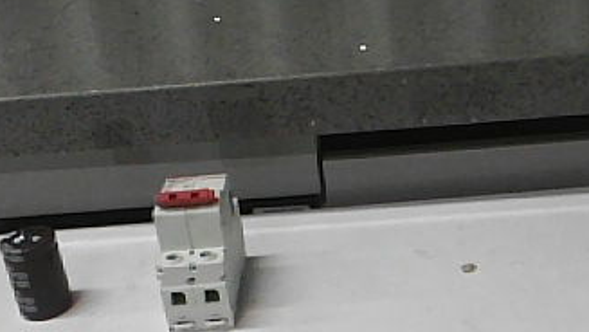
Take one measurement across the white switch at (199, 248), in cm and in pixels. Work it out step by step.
Real size: about 8.3 cm
Opposite edges: (195, 175), (205, 330)
Size in the image = sqrt((205 - 195)^2 + (330 - 175)^2) = 155 px
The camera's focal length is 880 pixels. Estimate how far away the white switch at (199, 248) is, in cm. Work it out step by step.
Distance = focal length * real size / size in the image = 880 * 8.3 / 155 = 47.1 cm
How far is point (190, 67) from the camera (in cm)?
57.5
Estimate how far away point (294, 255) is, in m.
0.54
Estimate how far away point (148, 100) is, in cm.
54.5
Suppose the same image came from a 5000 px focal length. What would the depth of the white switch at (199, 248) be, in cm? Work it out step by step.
Distance = focal length * real size / size in the image = 5000 * 8.3 / 155 = 267.7 cm
